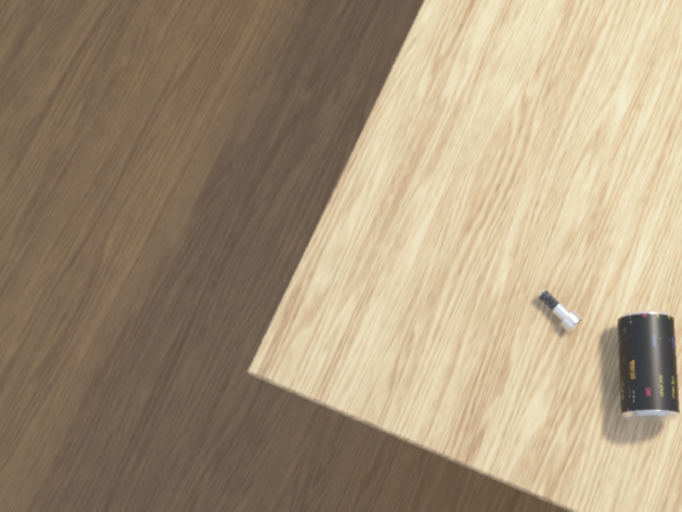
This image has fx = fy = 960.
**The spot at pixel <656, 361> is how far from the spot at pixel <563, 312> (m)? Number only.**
0.128

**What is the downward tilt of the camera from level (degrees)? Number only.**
72

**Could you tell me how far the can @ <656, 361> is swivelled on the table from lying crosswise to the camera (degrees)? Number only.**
87

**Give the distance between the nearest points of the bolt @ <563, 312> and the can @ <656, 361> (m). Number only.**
0.042

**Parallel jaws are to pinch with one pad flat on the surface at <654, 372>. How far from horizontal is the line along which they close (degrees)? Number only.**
90

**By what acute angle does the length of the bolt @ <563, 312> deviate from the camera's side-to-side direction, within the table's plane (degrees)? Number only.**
47

